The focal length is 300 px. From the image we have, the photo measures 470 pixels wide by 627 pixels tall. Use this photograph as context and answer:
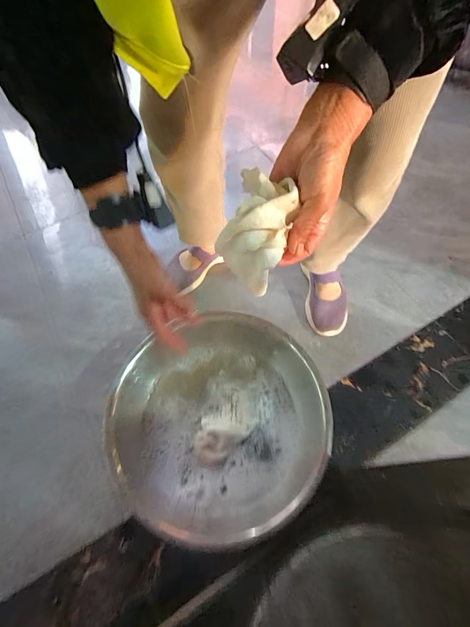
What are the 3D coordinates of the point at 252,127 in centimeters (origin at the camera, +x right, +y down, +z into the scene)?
(6.2, -66.2, 108.3)

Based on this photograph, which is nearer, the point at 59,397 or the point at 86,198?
the point at 86,198

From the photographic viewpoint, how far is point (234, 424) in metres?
0.594

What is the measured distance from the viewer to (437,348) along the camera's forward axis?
705mm

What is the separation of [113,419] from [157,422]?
0.094 meters

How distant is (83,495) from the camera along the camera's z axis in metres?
0.570

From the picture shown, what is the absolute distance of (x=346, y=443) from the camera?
0.610 metres

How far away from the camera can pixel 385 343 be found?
71.1 centimetres

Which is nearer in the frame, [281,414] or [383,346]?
[281,414]

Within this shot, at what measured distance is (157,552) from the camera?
536mm

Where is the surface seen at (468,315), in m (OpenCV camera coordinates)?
(0.576, 0.006, 0.750)

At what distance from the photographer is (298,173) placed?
0.286 m

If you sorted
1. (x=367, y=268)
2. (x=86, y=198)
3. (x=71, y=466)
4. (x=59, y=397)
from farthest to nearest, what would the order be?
(x=367, y=268) → (x=59, y=397) → (x=71, y=466) → (x=86, y=198)

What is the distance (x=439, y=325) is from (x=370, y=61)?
2.200 feet

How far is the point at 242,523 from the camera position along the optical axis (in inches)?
20.39

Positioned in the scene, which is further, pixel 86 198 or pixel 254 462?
pixel 254 462

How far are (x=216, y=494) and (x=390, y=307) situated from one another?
58.8 centimetres

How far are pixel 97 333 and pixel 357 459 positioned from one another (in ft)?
2.095

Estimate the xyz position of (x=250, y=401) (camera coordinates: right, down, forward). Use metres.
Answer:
(0.032, 0.181, 0.623)

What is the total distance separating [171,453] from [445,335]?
672mm

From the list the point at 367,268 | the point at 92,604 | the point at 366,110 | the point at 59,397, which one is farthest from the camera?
the point at 367,268

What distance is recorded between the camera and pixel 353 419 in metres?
0.632

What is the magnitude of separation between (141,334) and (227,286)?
9.62 inches
